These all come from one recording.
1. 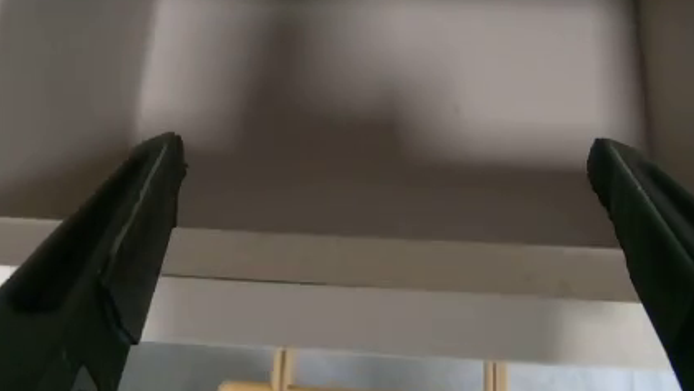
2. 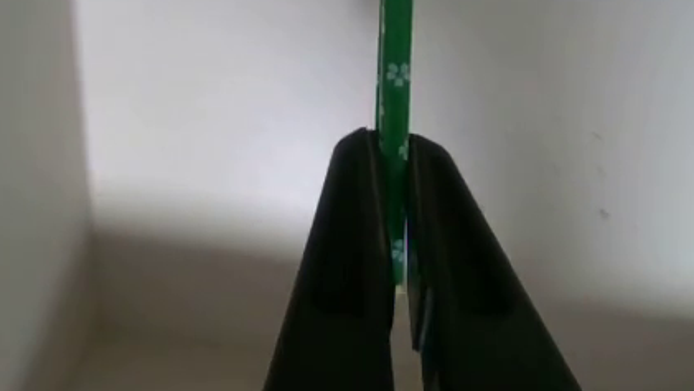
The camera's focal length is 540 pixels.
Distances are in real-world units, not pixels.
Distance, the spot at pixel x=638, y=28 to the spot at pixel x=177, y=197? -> 17.8 centimetres.
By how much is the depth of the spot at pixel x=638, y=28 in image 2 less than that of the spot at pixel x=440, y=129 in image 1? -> 14.7 centimetres.
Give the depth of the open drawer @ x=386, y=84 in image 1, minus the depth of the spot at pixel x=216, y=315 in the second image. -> 6.5 centimetres.
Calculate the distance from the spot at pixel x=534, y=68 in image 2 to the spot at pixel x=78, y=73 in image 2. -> 15.8 centimetres.
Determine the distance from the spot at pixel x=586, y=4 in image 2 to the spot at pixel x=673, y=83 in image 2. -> 4.4 centimetres.
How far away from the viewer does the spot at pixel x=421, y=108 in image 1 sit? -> 31.8 centimetres.
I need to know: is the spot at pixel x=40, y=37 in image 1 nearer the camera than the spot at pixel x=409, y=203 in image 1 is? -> Yep.
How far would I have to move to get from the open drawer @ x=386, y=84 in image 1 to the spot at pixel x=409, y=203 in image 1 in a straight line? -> 7.3 centimetres.
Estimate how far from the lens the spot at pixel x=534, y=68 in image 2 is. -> 17.9 centimetres.
